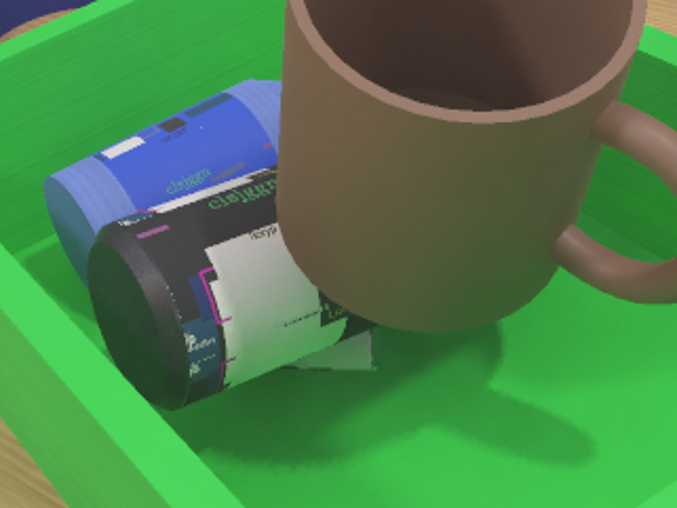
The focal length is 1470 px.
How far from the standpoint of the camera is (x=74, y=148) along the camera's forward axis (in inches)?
20.07

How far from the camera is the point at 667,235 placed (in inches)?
17.72

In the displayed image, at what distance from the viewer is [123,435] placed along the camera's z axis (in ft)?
1.062

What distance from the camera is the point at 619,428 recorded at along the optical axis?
40.5cm

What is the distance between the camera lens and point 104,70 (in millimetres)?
503

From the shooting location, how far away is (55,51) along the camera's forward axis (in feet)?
1.602

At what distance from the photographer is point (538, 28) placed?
0.374 metres

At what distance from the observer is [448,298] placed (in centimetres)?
36.1

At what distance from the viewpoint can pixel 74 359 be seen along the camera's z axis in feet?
1.139
